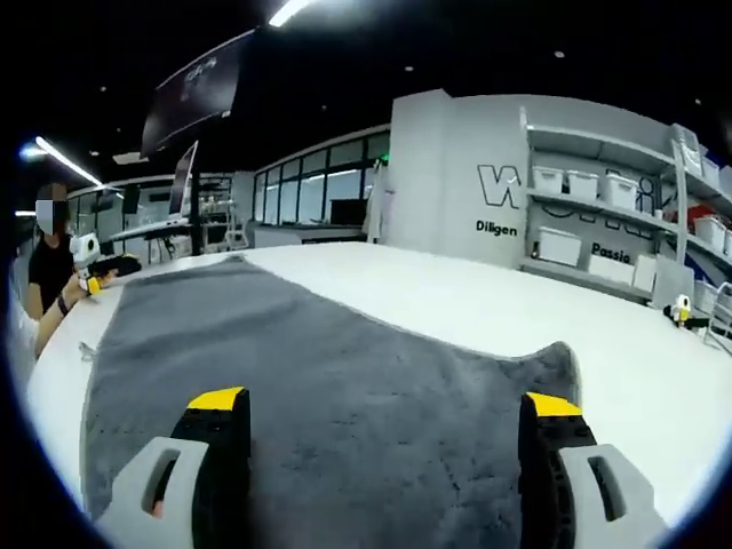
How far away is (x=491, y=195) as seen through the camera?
2.260 m

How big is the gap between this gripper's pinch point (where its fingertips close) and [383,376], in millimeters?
52

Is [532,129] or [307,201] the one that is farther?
[307,201]

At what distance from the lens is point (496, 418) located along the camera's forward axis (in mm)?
130

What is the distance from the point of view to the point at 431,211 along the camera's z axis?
2542 mm

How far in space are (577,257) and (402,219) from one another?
6.387ft

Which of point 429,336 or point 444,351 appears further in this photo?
point 429,336

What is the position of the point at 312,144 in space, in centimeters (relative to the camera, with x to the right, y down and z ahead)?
(-149.6, -311.6, 449.0)

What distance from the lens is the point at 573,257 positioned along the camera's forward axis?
61.07 inches

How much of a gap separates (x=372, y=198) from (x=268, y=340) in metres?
2.656

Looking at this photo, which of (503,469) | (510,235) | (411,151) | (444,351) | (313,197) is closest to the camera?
(503,469)

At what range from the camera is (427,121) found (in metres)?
2.323

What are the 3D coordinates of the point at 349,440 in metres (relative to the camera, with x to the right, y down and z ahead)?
(-0.018, 0.086, 0.114)

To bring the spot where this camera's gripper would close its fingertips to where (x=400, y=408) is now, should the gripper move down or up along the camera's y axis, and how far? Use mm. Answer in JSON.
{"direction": "down", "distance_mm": 24}

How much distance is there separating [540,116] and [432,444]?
2.990 m

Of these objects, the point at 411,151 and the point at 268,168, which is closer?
the point at 411,151

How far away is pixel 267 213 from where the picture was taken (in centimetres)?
590.8

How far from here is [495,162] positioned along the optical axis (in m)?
2.143

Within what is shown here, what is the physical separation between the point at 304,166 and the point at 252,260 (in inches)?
203.18

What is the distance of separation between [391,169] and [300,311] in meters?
2.853

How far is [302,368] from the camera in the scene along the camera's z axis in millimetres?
177

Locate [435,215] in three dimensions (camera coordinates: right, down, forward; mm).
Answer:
(594, -778, 2525)

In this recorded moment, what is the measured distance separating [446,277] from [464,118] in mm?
2693

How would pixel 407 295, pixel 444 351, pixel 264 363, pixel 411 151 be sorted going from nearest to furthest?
pixel 264 363 → pixel 444 351 → pixel 407 295 → pixel 411 151

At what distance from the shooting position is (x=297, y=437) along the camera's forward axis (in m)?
0.111

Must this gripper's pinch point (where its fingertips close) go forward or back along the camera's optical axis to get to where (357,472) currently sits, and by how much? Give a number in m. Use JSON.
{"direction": "back", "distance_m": 0.035}

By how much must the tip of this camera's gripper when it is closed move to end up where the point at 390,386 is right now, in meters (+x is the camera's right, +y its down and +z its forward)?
(-0.004, 0.018, 0.039)
